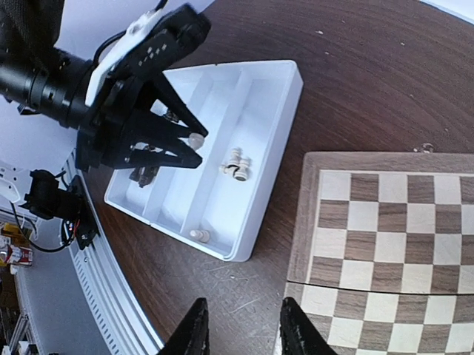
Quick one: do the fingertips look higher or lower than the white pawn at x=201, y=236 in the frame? Lower
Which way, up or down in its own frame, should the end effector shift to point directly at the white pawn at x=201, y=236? Down
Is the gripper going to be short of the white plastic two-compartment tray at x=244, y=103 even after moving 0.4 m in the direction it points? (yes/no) No
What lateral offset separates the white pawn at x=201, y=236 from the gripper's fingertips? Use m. Left 0.051 m
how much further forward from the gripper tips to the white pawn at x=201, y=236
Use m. About 0.189 m
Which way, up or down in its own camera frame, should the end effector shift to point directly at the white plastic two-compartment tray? Up
